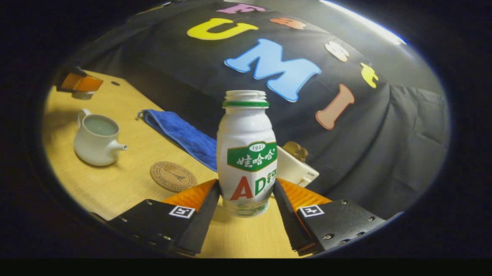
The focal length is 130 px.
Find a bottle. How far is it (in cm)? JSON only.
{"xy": [246, 136], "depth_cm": 10.0}
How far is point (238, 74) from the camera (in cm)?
46.9
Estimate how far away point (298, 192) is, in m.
0.102
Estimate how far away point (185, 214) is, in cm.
6.4
